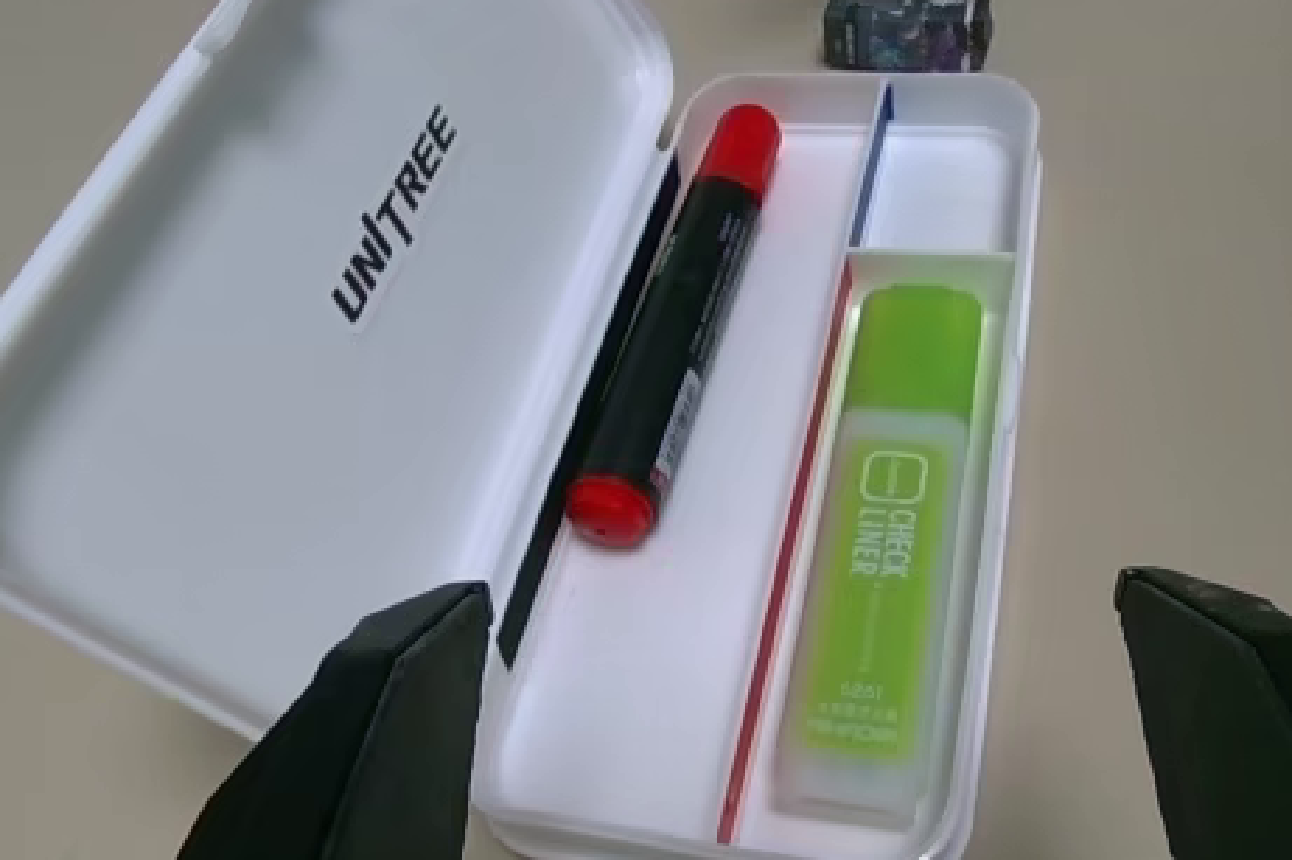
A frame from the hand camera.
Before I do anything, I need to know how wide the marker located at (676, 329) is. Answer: My estimate is 18 mm.
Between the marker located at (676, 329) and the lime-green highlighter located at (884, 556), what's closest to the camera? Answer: The lime-green highlighter, I think.
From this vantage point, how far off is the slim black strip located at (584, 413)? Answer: It's 227 mm away.
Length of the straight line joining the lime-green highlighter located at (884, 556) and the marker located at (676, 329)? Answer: Close to 71 mm.
